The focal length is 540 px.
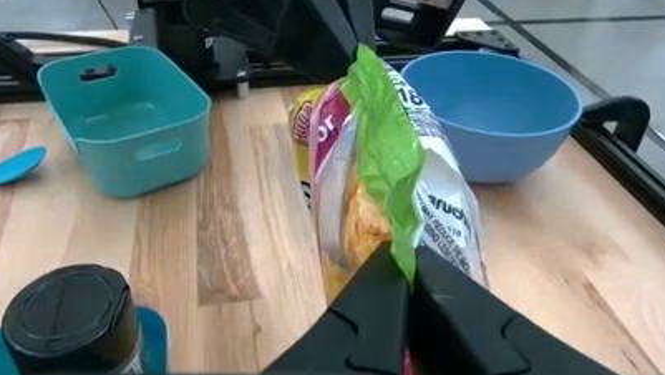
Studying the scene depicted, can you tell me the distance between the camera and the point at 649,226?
416mm

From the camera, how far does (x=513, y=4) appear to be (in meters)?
3.46

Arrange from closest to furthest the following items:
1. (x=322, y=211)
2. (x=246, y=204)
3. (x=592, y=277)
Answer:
(x=322, y=211), (x=592, y=277), (x=246, y=204)

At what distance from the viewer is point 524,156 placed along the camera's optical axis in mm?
402

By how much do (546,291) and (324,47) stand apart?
270 mm

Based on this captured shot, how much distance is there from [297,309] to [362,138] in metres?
0.24

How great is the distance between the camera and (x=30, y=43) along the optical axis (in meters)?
0.63

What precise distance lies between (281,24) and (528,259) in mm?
280

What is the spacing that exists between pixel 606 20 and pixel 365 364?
150.69 inches

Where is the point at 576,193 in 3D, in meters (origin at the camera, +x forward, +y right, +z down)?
(0.448, 0.207, 0.005)

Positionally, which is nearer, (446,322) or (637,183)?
(446,322)

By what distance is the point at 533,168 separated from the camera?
421 millimetres

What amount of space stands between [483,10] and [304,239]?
3.34 m

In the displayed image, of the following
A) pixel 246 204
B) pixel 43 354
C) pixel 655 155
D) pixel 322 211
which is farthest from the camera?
pixel 655 155

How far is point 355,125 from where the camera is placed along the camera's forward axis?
13.1 cm

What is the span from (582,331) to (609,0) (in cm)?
394.9

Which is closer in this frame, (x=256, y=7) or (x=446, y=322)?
(x=446, y=322)

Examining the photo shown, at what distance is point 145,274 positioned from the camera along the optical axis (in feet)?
1.19

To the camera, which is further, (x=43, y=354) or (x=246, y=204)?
(x=246, y=204)

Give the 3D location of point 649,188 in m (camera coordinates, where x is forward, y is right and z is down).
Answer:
(0.432, 0.261, 0.001)

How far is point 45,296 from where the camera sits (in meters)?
0.21

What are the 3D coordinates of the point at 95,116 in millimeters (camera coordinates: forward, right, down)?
(505, -218, -65)

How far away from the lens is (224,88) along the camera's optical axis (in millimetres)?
564
